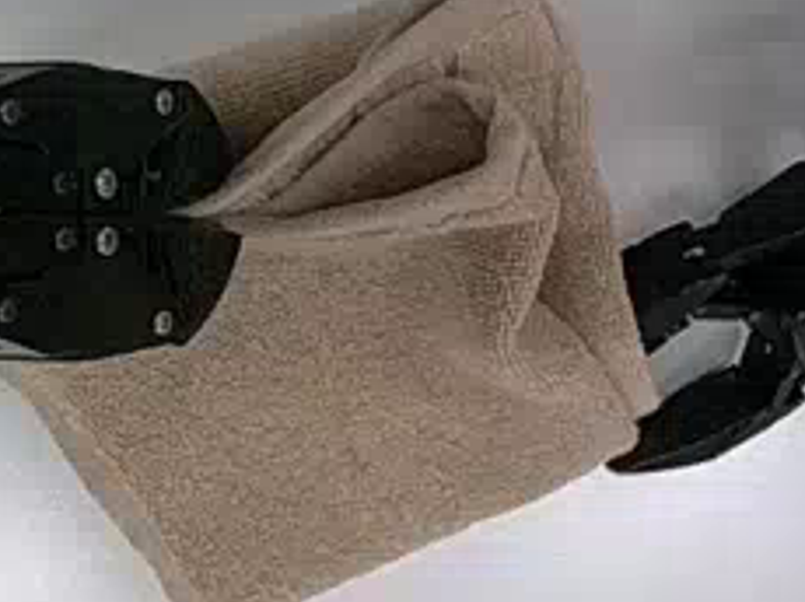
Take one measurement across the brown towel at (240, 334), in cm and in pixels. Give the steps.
Actual size: about 18.7 cm
Endpoints: (47, 420), (595, 179)
Size in the image = sqrt((595 - 47)^2 + (420 - 179)^2) = 599 px
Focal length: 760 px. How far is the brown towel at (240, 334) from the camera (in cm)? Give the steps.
Distance = focal length * actual size / size in the image = 760 * 18.7 / 599 = 23.7 cm
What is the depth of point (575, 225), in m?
0.256
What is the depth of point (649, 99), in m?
0.308
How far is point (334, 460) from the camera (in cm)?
26.4
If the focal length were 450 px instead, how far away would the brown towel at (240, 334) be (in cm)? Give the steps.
Distance = focal length * actual size / size in the image = 450 * 18.7 / 599 = 14.0 cm
